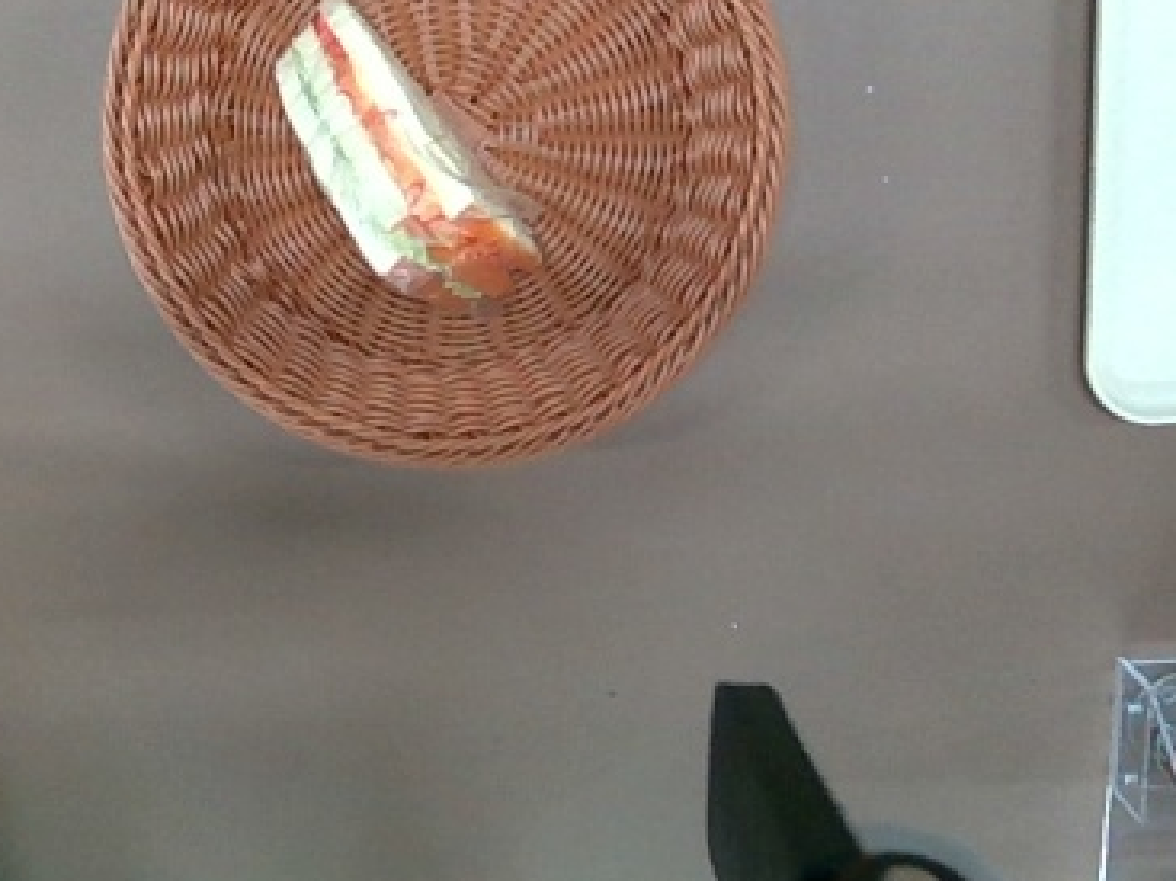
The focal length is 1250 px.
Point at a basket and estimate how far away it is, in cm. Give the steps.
Position in the image: (216, 289)
Edge pixels: (104, 121), (789, 121)
Size in pixels = 789 - 104 = 685 px
Actual size ≈ 29.1 cm
Depth = focal length · actual size / size in pixels = 1250 · 29.1 / 685 = 53.1 cm
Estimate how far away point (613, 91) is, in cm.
56.4
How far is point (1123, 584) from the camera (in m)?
0.622
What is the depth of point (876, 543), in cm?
62.3
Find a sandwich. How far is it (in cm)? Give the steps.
Position in the image: (398, 155)
Edge pixels: (334, 209), (444, 121)
Size in pixels = √((444 - 334)² + (209 - 121)²) = 141 px
Actual size ≈ 5.7 cm
Depth = focal length · actual size / size in pixels = 1250 · 5.7 / 141 = 50.5 cm
